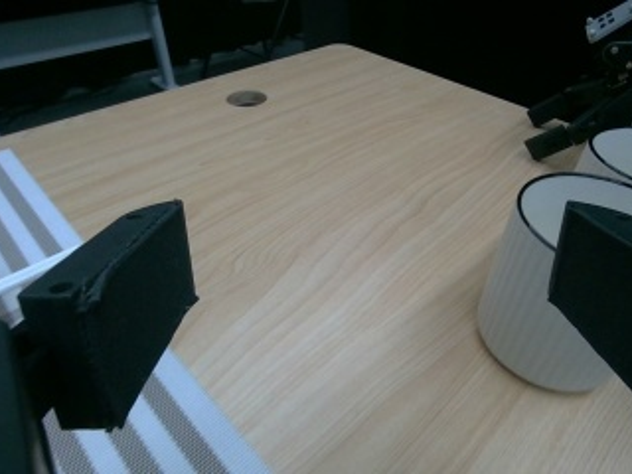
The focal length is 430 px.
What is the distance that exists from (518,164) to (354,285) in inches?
9.66

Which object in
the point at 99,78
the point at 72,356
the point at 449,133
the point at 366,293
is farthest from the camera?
the point at 99,78

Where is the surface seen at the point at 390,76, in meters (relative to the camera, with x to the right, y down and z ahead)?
(0.108, -0.233, 0.611)

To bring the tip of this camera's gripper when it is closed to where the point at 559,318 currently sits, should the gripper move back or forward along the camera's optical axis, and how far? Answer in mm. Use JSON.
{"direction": "forward", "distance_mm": 88}

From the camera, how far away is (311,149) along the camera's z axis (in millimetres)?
448

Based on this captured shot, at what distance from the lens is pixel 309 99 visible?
21.38 inches

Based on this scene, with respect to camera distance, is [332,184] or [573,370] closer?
[573,370]

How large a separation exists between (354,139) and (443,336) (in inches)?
10.38

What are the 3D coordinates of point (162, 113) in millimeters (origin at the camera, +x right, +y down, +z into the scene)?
(-177, -144, 510)

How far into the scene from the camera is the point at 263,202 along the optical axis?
1.239ft

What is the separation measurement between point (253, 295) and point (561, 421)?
201 mm

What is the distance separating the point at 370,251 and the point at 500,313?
0.385 feet

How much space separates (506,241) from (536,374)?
0.251 feet

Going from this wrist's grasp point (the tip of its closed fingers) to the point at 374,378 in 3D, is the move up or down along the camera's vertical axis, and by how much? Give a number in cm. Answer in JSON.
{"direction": "down", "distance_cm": 7.6}

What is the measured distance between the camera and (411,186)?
1.297 ft

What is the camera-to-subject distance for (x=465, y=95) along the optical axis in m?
0.56

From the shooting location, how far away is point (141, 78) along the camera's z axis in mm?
2264

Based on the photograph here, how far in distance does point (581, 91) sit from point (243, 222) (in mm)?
379

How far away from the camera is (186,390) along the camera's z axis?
24.4 cm

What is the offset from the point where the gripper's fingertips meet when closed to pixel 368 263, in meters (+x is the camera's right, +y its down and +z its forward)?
(0.021, 0.013, 0.207)

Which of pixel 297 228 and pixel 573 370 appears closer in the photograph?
pixel 573 370

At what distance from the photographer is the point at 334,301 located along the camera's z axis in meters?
0.29

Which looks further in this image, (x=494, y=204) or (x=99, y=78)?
(x=99, y=78)

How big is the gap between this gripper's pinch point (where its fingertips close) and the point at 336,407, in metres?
0.15

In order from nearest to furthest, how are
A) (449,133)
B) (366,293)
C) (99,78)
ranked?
(366,293) → (449,133) → (99,78)

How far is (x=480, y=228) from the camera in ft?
1.15

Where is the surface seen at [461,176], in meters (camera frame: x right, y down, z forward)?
(0.143, -0.059, 0.410)
